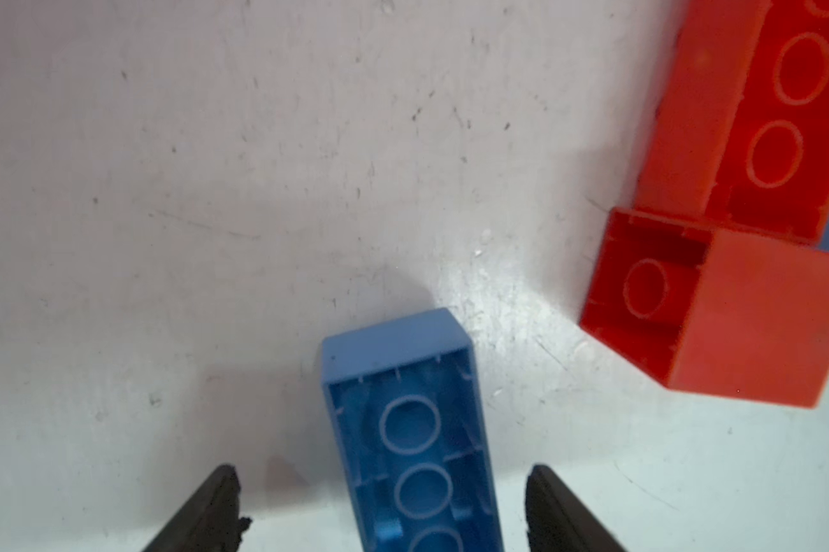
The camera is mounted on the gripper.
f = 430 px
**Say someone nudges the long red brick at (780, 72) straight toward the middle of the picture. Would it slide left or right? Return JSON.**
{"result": "left"}

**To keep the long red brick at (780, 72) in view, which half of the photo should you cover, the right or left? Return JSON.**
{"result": "left"}

